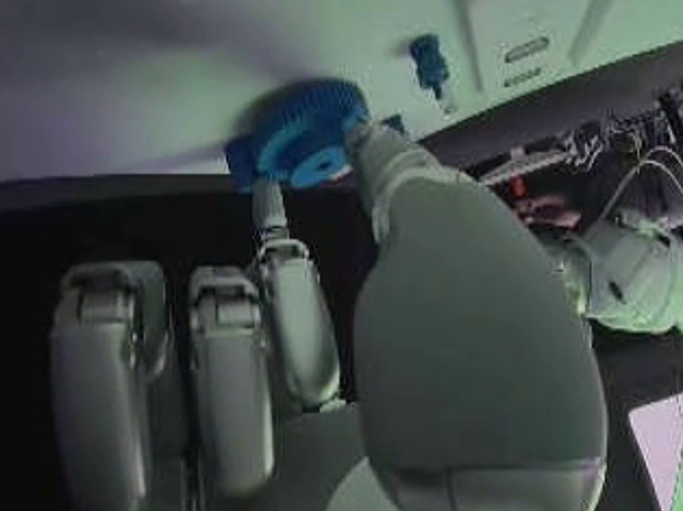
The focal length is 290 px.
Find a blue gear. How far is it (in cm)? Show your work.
Pixel: (299, 142)
Edges: (244, 190), (361, 92)
Span in pixels = √((361 - 244)² + (190 - 92)²) = 153 px
True span ≈ 7.4 cm
Depth = focal length × true span / span in pixels = 290 × 7.4 / 153 = 14.0 cm
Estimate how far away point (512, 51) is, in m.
0.118
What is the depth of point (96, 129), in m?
0.086
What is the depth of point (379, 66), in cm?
12.5
